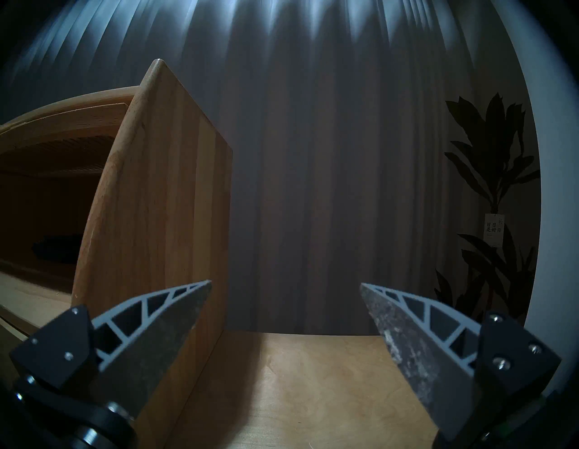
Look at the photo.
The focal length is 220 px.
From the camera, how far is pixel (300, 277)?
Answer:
98.2 cm
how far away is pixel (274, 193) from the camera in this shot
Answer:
98.3 cm
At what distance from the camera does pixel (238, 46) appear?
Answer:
99.7 cm
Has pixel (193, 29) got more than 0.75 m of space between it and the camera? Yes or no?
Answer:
yes
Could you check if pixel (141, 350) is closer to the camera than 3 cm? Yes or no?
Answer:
no
